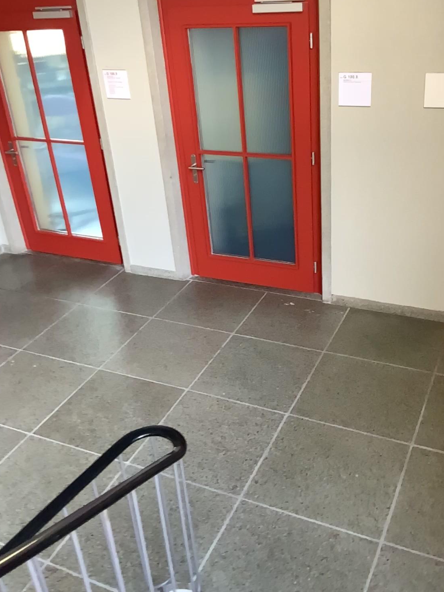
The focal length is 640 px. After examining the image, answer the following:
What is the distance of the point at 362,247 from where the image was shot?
179 inches

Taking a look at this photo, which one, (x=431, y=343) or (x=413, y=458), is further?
(x=431, y=343)

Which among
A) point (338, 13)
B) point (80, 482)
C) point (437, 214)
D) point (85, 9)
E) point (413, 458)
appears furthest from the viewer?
point (85, 9)

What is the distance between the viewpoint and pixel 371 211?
4.38 metres

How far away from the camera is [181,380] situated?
13.7 feet

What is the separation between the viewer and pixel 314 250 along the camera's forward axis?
477 cm

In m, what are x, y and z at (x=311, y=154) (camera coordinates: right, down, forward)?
(0.62, -0.99, 4.40)

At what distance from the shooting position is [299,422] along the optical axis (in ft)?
12.3

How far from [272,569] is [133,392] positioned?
1.59 meters

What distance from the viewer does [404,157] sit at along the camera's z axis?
13.4 feet

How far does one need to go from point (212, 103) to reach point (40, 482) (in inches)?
112

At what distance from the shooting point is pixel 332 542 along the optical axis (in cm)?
299

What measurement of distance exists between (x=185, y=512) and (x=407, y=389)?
1977 mm

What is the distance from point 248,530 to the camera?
10.2ft

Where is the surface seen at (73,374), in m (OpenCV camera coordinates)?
(-0.99, 0.52, 4.35)

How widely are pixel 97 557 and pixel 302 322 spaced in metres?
2.41

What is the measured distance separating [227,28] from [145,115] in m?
0.94

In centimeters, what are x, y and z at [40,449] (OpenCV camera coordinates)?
(-104, 88, 373)

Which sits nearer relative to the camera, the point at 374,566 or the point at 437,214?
the point at 374,566

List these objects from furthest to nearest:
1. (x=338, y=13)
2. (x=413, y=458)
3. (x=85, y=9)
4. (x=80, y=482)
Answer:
(x=85, y=9) → (x=338, y=13) → (x=413, y=458) → (x=80, y=482)

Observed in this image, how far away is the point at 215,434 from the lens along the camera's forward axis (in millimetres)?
3720

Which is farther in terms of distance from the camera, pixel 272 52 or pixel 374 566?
pixel 272 52

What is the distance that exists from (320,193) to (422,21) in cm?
130
